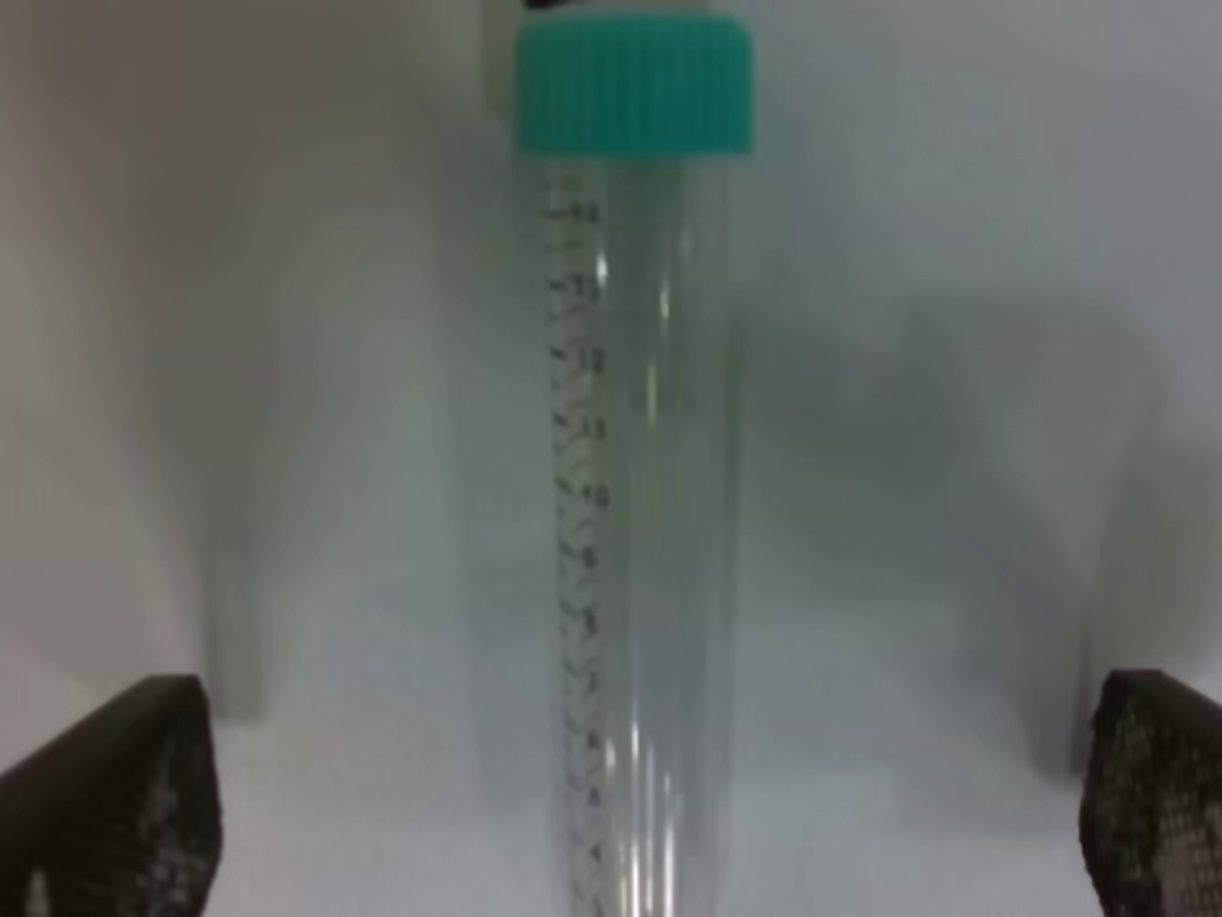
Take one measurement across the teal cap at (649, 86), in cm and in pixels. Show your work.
Actual size ≈ 2.3 cm
Endpoints: (518, 86), (751, 86)
Size in pixels = 751 - 518 = 233 px
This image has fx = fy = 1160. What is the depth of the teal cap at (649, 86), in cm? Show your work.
Depth = focal length · actual size / size in pixels = 1160 · 2.3 / 233 = 11.5 cm
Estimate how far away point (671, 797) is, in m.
0.140
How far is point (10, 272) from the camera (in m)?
0.129
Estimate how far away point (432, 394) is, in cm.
13.0
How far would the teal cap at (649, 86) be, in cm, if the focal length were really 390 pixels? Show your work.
Depth = focal length · actual size / size in pixels = 390 · 2.3 / 233 = 3.8 cm
